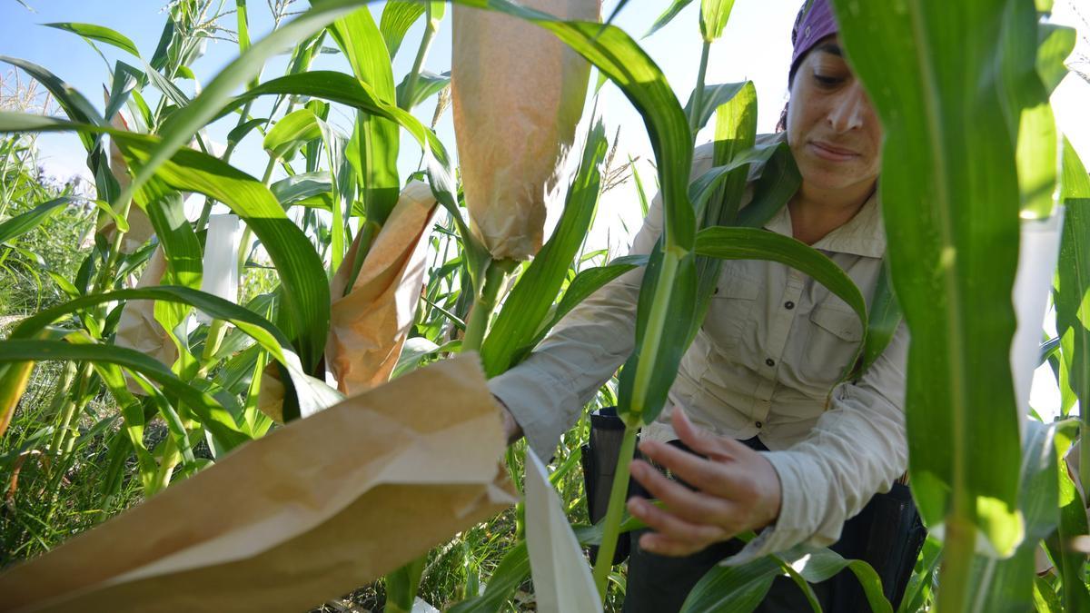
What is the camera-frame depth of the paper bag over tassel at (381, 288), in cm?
75.0
